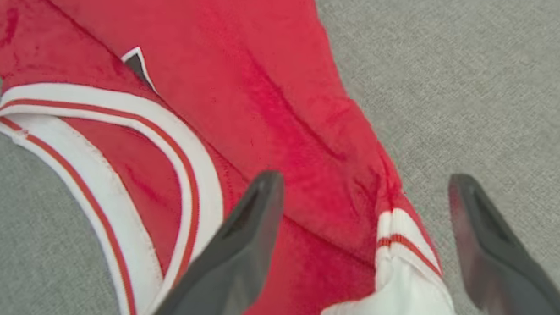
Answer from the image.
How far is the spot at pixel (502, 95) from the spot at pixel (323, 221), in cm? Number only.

13.5

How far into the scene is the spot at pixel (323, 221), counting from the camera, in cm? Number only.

18.9

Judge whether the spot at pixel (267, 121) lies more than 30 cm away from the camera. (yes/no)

no

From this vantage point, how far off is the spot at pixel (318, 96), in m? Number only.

0.205

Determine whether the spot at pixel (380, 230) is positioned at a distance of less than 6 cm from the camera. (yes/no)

no

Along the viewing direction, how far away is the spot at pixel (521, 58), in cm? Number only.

23.9

